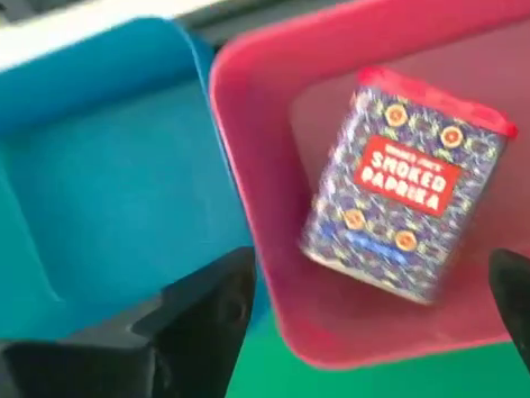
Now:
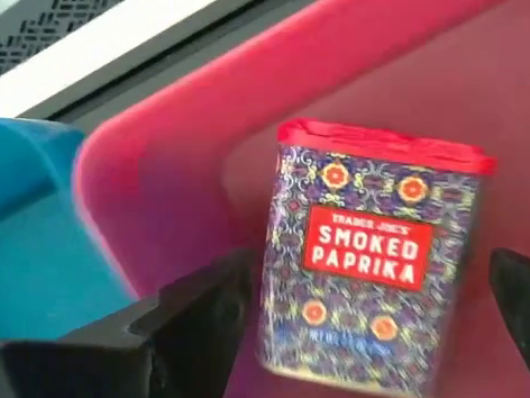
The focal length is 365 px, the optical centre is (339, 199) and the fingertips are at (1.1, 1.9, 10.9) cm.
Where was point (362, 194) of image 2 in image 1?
[413, 134]
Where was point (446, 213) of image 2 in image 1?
[472, 159]
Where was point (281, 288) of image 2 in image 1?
[333, 196]
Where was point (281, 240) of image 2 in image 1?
[342, 158]
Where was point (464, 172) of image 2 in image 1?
[493, 130]
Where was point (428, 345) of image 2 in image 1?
[436, 260]
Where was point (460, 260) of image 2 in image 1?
[475, 198]
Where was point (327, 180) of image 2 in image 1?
[389, 118]
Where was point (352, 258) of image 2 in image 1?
[393, 182]
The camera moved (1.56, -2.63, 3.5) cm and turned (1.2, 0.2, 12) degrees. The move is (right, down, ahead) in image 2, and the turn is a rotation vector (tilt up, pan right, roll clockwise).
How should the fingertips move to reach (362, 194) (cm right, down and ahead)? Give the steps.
Same point in image 1: (413, 134)
Lens distortion: small
Without the rotation = (413, 134) rotated by (-1.2, -0.2, -12) degrees = (397, 128)
Parallax in y = 128 - 194 = -66 px
Pixels from centre = 128 - 199 = -71 px
Depth = (focal length · move down - pixels from centre · move ahead) / parallax = (365 · (-2.63) - (-71) · 3.5) / (-66) = (-959.95 - (-248.5)) / (-66) = -711.45 / (-66) = 10.8 cm
Right of the camera = (x - centre x) · depth / focal length = (362 - 339) · 10.8 / 365 = 0.7 cm
Down from the camera = (y - centre y) · depth / focal length = (194 - 199) · 10.8 / 365 = -0.1 cm
From the fingertips = (right, down, depth) - fingertips = (0.7, -0.1, 10.8) - (1.1, 1.9, 10.9) = (-0.4, -2.0, -0.1) cm
Is that point where the fingertips would close? no
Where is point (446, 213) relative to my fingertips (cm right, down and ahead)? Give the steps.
Same point in image 1: (472, 159)
Lens distortion: small
Without the rotation = (472, 159) rotated by (-1.2, -0.2, -12) degrees = (460, 140)
Parallax in y = 140 - 213 = -73 px
Pixels from centre = 140 - 199 = -59 px
Depth = (focal length · move down - pixels from centre · move ahead) / parallax = (365 · (-2.63) - (-59) · 3.5) / (-73) = (-959.95 - (-206.5)) / (-73) = -753.45 / (-73) = 10.3 cm
Right of the camera = (x - centre x) · depth / focal length = (446 - 339) · 10.3 / 365 = 3.0 cm
Down from the camera = (y - centre y) · depth / focal length = (213 - 199) · 10.3 / 365 = 0.4 cm
From the fingertips = (right, down, depth) - fingertips = (3.0, 0.4, 10.3) - (1.1, 1.9, 10.9) = (1.9, -1.5, -0.6) cm
Is that point where the fingertips would close? maybe
